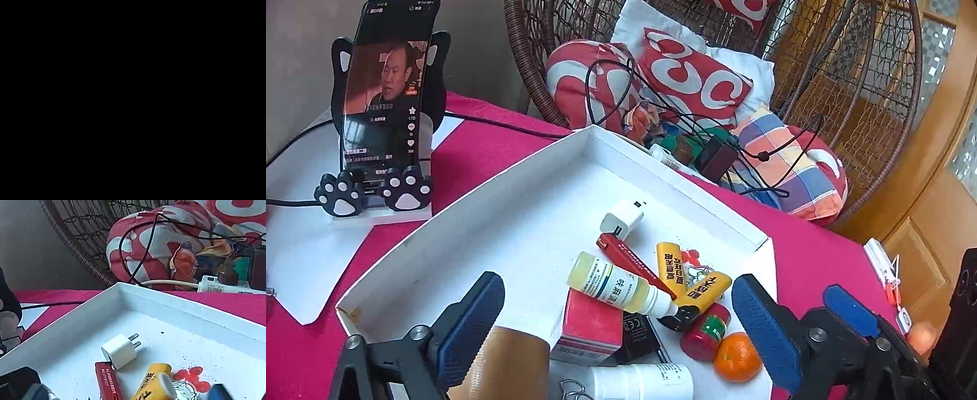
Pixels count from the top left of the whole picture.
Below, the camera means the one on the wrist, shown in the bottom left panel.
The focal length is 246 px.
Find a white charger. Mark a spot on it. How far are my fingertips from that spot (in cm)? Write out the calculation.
Where the fingertips would meet: at (129, 388), depth ≈ 12.9 cm
White charger: at (120, 350), depth ≈ 26.1 cm
Ahead = object depth - fingertip depth = 26.1 - 12.9 = 13.2 cm
Right of the fingertips ≈ -0.9 cm
Down from the fingertips ≈ -0.4 cm
Straight-line distance = √(ahead² + right² + down²) = √(13.2² + (-0.9)² + (-0.4)²) = 13.2 cm
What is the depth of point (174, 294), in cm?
37.9
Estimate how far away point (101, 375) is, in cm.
24.5
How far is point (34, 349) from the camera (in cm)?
30.0
